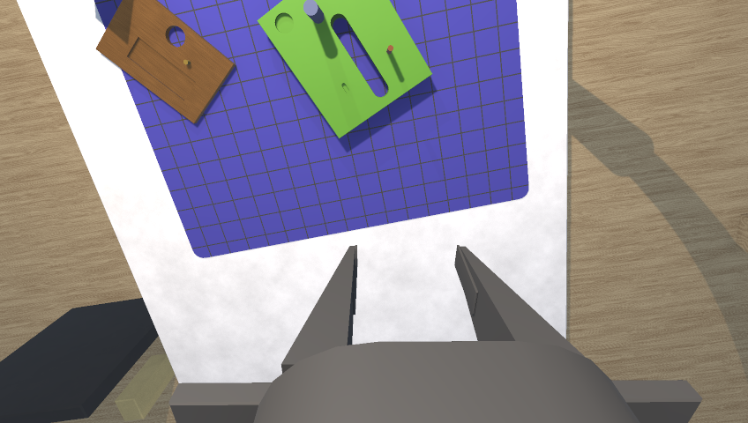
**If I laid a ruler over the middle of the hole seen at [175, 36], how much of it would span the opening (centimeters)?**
2.6

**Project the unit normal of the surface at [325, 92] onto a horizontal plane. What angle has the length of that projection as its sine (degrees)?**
0

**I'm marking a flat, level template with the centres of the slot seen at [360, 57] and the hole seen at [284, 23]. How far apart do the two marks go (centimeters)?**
10.5

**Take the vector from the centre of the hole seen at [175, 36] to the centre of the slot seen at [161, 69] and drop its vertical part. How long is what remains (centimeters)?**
5.0

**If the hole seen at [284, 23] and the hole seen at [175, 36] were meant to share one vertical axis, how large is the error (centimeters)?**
15.4

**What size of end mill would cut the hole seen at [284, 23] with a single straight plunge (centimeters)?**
2.4

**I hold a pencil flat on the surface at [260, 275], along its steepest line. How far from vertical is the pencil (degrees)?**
90

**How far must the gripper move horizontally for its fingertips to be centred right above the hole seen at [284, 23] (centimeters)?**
19.3

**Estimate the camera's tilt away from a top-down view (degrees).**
19

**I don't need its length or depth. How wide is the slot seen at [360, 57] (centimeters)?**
2.2

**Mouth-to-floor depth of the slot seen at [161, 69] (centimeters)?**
0.4

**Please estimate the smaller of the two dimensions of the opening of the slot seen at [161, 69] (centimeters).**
3.2

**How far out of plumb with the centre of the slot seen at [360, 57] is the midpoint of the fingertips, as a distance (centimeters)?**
10.9

